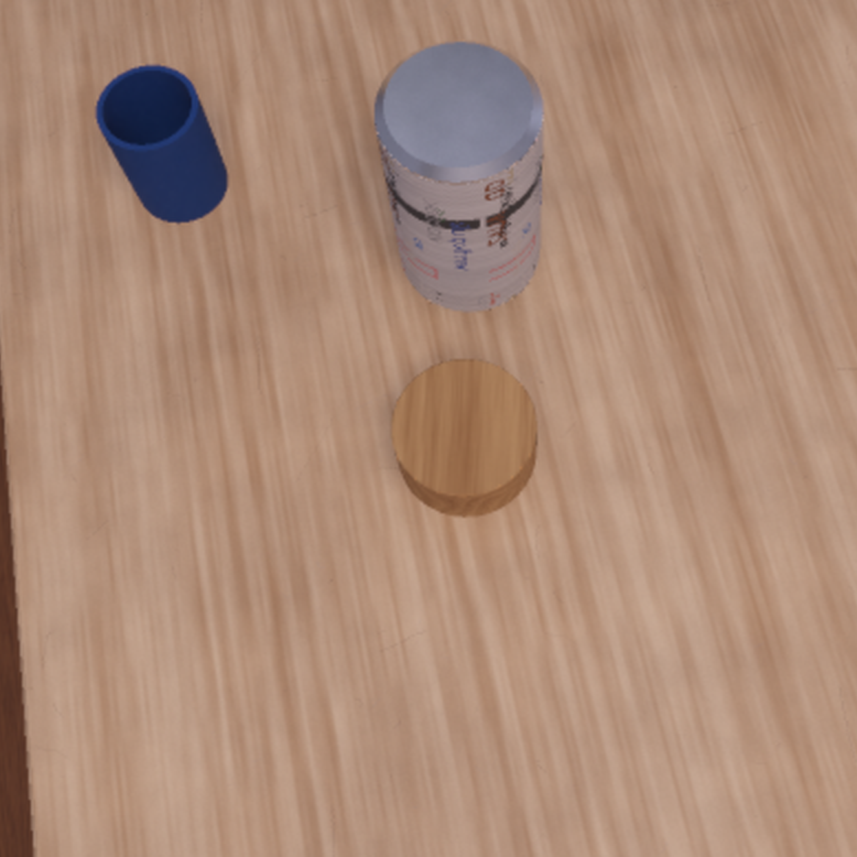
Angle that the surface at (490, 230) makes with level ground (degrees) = 90
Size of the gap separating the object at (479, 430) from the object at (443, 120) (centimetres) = 3.5
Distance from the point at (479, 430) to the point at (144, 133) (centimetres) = 22.3
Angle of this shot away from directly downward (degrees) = 21
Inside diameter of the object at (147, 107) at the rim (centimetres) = 3.9
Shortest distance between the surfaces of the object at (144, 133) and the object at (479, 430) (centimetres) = 14.4
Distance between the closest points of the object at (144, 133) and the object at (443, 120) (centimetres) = 9.1
